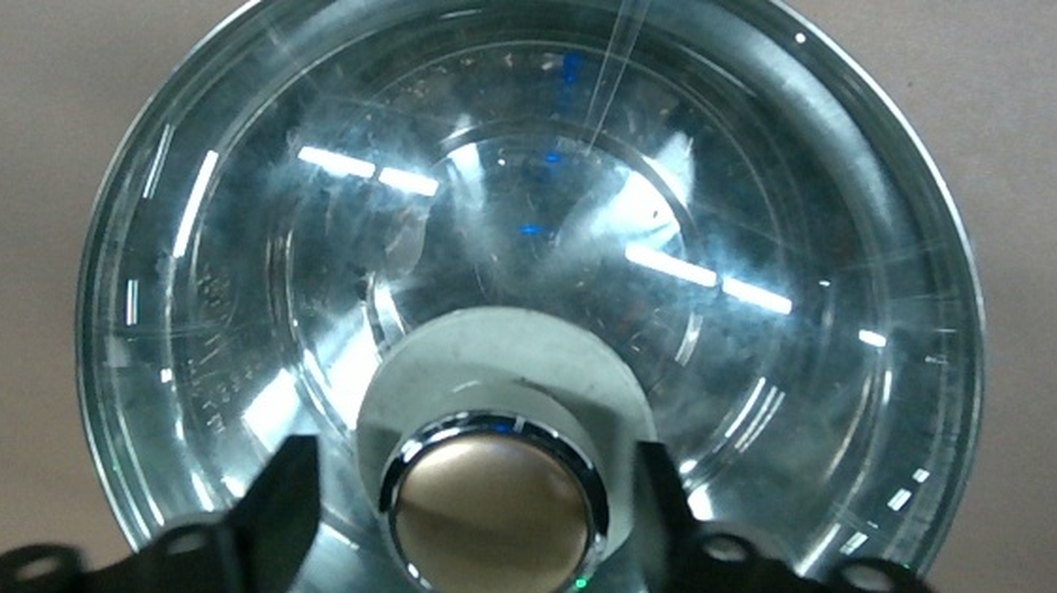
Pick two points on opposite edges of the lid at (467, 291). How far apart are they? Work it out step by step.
True span ≈ 23.3 cm
Edges: (80, 291), (976, 291)
Apparent span = 976 − 80 = 896 px
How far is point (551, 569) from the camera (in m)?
0.138
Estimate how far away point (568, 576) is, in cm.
13.9
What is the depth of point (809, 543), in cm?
20.1
